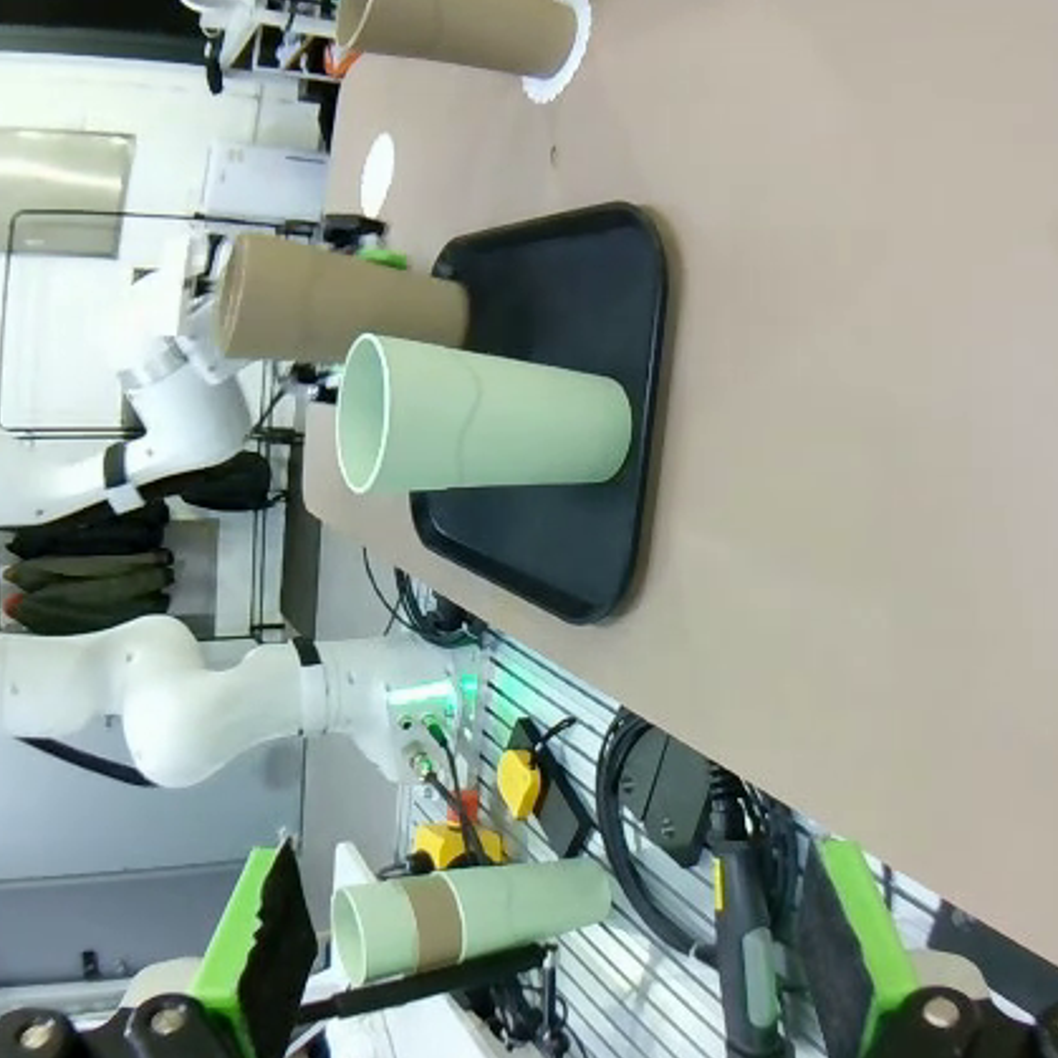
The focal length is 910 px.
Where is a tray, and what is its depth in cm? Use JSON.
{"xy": [569, 286], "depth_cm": 58.4}
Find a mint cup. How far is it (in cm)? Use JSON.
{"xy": [435, 417], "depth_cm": 45.9}
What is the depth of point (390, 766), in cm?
107.8
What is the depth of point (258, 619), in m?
4.71
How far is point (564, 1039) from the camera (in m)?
0.86
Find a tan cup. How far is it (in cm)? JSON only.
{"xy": [496, 26], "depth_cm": 54.2}
